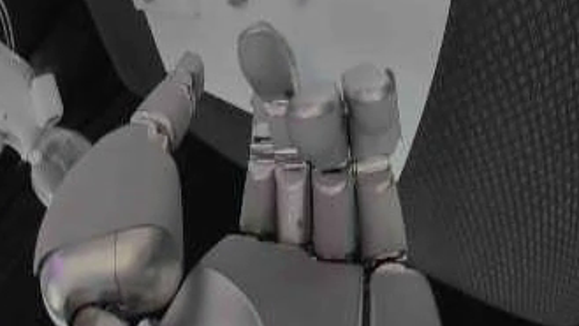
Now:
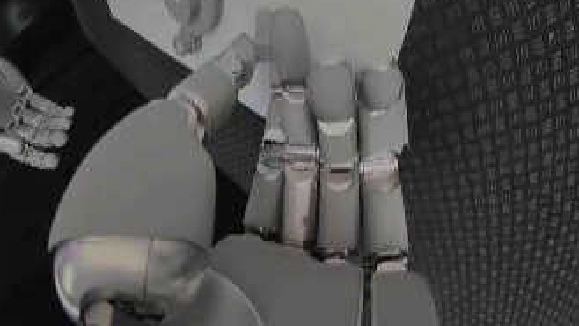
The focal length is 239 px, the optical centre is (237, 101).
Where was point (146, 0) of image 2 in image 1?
[213, 66]
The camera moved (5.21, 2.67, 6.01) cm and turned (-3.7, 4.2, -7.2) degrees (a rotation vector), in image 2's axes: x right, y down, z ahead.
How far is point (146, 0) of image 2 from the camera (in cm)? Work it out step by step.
In image 1: (213, 66)
Lens distortion: too large to triangulate
Estimated depth ≈ 24.3 cm
